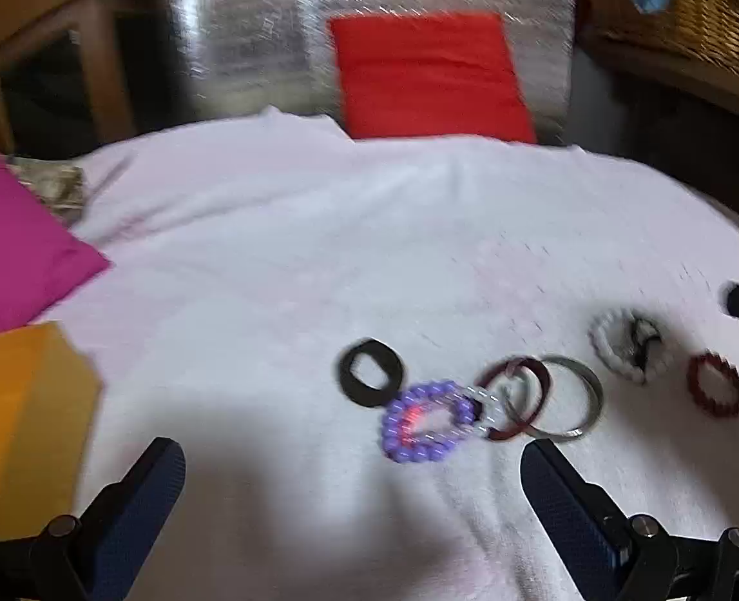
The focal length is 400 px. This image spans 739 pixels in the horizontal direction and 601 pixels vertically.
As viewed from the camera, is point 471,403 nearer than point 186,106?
Yes

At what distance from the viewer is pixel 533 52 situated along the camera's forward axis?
79.8 cm

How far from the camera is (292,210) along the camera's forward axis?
43.9 centimetres

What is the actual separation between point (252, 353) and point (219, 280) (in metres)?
0.105

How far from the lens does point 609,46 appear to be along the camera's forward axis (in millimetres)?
656

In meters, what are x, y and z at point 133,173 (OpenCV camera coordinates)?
(-0.330, -0.187, 0.470)

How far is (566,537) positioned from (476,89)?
0.827 m

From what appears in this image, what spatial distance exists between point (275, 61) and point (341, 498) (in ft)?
3.081

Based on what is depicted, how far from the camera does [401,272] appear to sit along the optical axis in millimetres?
318

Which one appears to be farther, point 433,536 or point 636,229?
point 636,229

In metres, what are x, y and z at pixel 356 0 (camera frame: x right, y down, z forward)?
(-0.019, -0.693, 0.720)

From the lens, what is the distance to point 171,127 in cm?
84.8

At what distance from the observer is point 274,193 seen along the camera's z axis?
0.475 meters

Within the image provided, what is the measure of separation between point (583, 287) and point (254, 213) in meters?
0.356

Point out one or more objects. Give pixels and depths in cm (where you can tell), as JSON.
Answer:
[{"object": "black ring", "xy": [369, 372]}, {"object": "red cushion", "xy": [428, 76], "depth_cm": 71.2}, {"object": "purple bead bracelet", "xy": [428, 422]}, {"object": "pale pink textured cloth", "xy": [286, 246], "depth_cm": 36.9}, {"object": "wicker basket", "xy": [685, 21]}, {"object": "dark red bangle", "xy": [515, 405]}]

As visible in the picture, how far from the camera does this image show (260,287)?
0.315 metres

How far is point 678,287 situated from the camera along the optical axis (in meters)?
0.287

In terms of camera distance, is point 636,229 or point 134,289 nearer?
point 134,289
